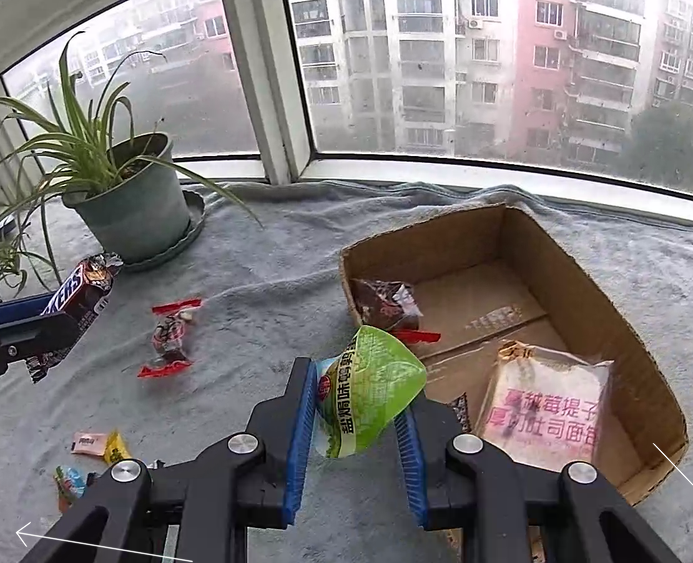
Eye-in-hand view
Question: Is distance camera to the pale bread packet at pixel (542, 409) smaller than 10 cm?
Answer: No

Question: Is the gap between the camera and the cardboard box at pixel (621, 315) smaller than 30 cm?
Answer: Yes

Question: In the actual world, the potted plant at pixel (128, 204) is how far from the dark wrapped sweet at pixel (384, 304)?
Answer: 28.1 cm

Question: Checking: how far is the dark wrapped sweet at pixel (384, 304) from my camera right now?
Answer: 28.6 cm

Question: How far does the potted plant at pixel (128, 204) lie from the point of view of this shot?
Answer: 35.0 cm

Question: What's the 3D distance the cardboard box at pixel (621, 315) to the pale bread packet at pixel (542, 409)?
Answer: 9.0 cm

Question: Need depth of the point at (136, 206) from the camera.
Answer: 35.8 cm

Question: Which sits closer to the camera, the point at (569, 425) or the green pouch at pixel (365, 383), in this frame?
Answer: The green pouch at pixel (365, 383)

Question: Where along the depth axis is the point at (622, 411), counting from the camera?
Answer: 21.6 cm

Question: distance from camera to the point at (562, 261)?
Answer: 26.9 cm

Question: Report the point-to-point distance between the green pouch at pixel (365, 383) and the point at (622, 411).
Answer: 23.9 cm

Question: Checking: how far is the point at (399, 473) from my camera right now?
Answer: 23.2 cm

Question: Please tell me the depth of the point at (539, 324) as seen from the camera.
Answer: 29.3 cm

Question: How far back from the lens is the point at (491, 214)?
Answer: 31.7 cm

